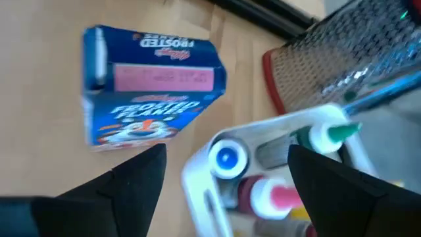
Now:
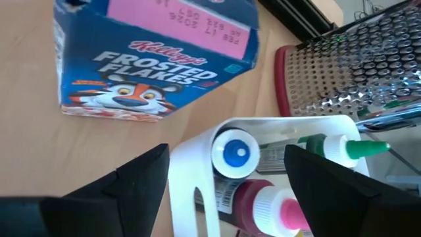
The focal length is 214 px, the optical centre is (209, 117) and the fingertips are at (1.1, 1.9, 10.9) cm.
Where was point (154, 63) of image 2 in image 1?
[152, 106]
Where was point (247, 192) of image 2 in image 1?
[244, 187]
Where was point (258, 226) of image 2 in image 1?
[257, 212]
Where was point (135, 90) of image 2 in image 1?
[144, 124]
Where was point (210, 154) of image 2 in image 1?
[208, 163]
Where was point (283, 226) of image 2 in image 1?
[275, 207]
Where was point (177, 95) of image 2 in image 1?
[176, 121]
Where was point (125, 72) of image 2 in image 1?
[133, 115]
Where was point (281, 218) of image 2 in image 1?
[272, 201]
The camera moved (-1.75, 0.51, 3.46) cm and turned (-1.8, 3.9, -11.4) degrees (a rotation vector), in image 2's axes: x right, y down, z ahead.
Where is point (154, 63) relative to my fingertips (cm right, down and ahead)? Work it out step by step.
Match in image 1: (152, 106)
Lens distortion: small
With the camera's turn undone = (152, 106) rotated by (1.8, -3.9, 11.4) degrees = (140, 86)
Parallax in y = 86 - 63 = 23 px
Pixels from centre = 86 - 117 = -31 px
Depth = (focal length * move down - pixels from centre * move ahead) / parallax = (214 * 0.51 - (-31) * 3.46) / 23 = (109.14 - (-107.26)) / 23 = 216.4 / 23 = 9.4 cm
Right of the camera = (x - centre x) * depth / focal length = (154 - 209) * 9.4 / 214 = -2.4 cm
Down from the camera = (y - centre y) * depth / focal length = (63 - 117) * 9.4 / 214 = -2.4 cm
From the fingertips = (right, down, depth) - fingertips = (-2.4, -2.4, 9.4) - (1.1, 1.9, 10.9) = (-3.5, -4.3, -1.5) cm
If I closed now, would that point be between the fingertips? no
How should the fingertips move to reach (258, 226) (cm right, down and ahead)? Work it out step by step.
Match in image 1: (257, 212)
Lens distortion: small
With the camera's turn undone = (257, 212) rotated by (1.8, -3.9, 11.4) degrees = (223, 209)
Parallax in x = 223 - 258 = -35 px
Pixels from centre = 223 - 209 = 14 px
Depth = (focal length * move right - pixels from centre * move ahead) / parallax = (214 * (-1.75) - 14 * 3.46) / (-35) = (-374.5 - 48.44) / (-35) = -422.94 / (-35) = 12.1 cm
Right of the camera = (x - centre x) * depth / focal length = (258 - 209) * 12.1 / 214 = 2.8 cm
Down from the camera = (y - centre y) * depth / focal length = (226 - 117) * 12.1 / 214 = 6.2 cm
From the fingertips = (right, down, depth) - fingertips = (2.8, 6.2, 12.1) - (1.1, 1.9, 10.9) = (1.7, 4.3, 1.2) cm
If I closed now, would that point be between the fingertips? no
